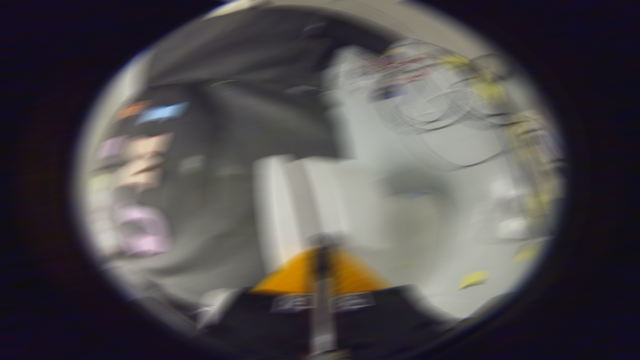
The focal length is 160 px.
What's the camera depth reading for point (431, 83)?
0.313 m
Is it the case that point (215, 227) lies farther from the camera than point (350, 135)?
no
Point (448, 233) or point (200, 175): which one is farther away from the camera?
point (200, 175)
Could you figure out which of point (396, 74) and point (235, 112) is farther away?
point (235, 112)
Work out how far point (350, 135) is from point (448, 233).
0.691 m
